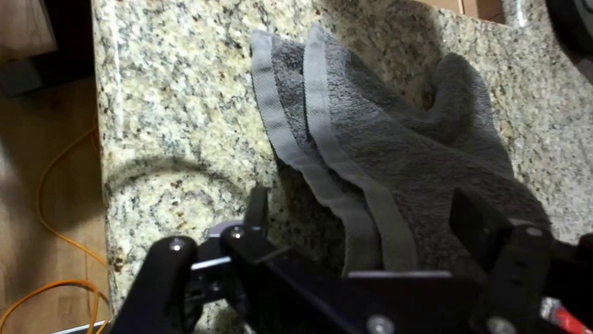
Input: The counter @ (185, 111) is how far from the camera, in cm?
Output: 25.2 centimeters
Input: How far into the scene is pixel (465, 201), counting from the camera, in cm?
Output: 14.8 centimeters
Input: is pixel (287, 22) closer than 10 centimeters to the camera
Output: No
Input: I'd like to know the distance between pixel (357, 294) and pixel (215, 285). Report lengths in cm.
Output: 5.6 centimeters
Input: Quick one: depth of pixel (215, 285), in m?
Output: 0.114 meters
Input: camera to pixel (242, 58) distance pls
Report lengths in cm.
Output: 28.1 centimeters
